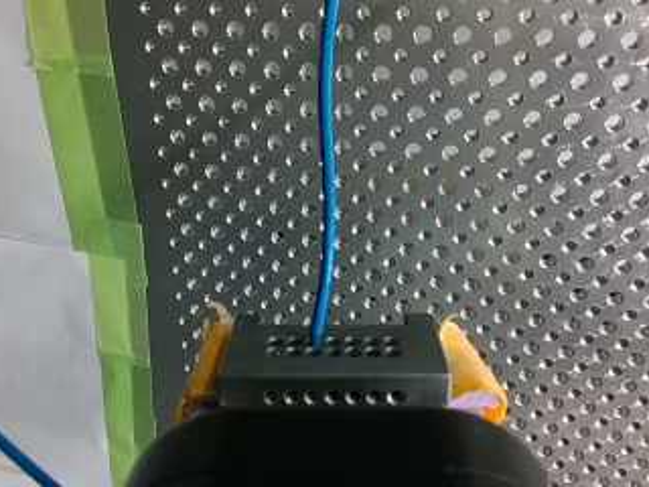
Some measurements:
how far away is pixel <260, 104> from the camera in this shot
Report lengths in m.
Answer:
0.347 m
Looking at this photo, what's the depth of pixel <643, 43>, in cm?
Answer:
29.7 cm
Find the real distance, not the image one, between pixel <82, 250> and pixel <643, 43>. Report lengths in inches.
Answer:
13.9 in
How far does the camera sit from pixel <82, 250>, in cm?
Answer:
41.4 cm
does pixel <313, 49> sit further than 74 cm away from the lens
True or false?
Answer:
false
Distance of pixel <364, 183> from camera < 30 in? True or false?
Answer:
true
